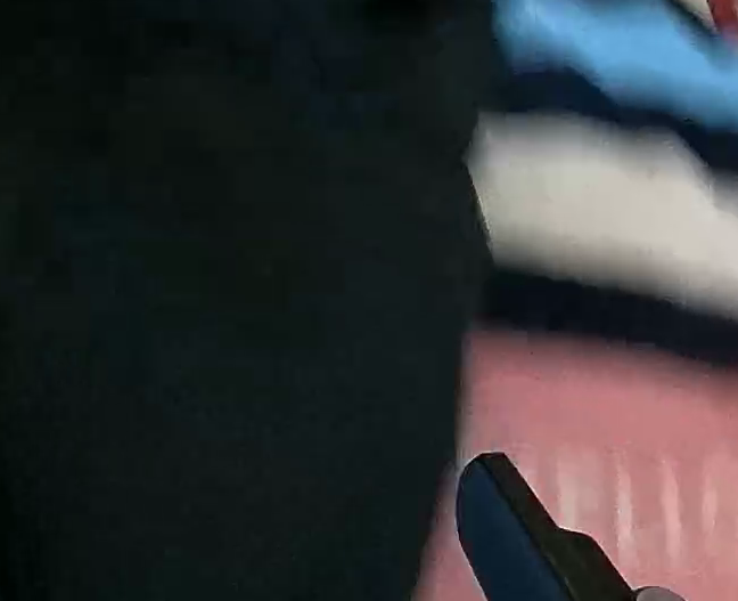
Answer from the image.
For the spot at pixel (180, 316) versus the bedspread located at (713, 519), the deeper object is the bedspread located at (713, 519).
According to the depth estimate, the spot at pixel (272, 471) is 14.8 cm from the camera.
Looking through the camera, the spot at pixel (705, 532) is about 17.8 cm away.
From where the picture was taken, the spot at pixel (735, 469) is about 18.9 cm away.
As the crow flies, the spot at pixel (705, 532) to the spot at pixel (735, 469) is 2.3 cm.
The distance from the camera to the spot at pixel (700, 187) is 21.3 cm.
